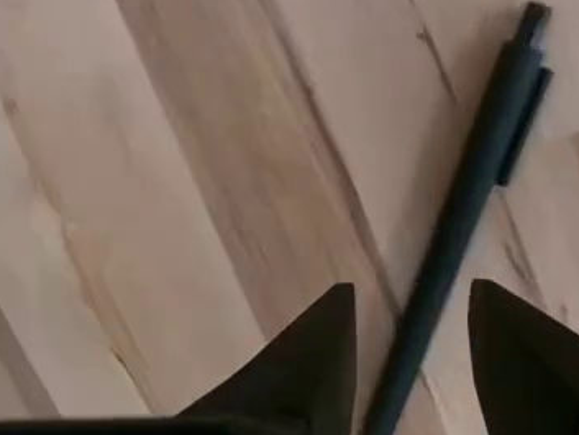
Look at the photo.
In the tool frame, the black pen near 519,81 is offset from the fingertips by 2.7 cm to the right, 4.0 cm up and 3.2 cm forward.
